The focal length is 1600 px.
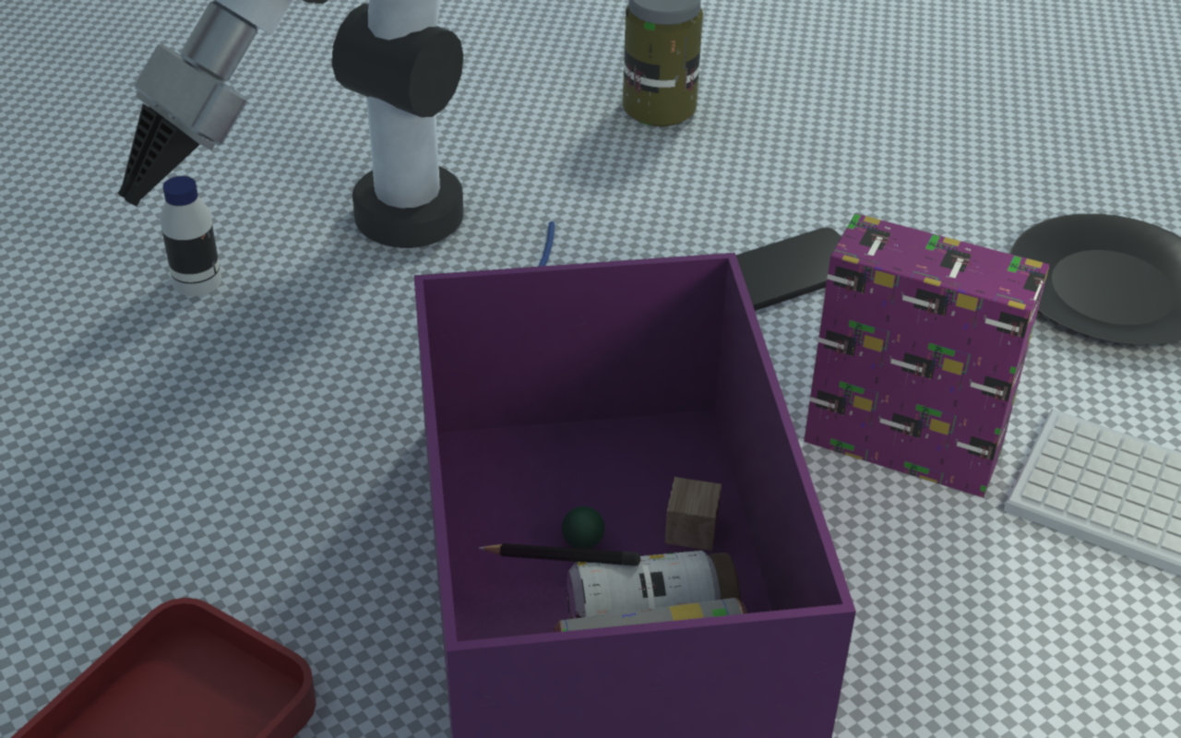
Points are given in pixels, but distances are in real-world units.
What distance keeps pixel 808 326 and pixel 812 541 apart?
441mm

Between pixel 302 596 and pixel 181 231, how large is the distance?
0.407 m

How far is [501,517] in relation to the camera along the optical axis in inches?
51.31

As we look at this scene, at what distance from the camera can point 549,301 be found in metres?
1.298

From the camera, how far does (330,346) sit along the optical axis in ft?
4.806

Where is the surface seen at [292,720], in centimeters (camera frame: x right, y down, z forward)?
(-21.0, 24.9, 113.2)

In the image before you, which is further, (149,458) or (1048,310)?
(1048,310)

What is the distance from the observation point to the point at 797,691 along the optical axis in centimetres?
106.5

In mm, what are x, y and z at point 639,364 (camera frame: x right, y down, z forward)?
(42, -4, 1357)

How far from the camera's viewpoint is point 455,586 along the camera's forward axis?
4.091 ft

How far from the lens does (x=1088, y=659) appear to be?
1207 millimetres

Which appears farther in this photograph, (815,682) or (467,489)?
(467,489)

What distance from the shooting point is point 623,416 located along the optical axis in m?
1.394

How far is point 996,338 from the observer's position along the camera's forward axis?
1.227 metres

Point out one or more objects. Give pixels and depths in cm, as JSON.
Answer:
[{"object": "bottle", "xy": [189, 238], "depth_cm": 147.3}, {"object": "pencil", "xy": [565, 553], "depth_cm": 117.8}]

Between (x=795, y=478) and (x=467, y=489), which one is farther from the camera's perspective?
(x=467, y=489)

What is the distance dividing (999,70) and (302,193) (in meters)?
0.814

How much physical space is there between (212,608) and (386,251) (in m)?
0.488
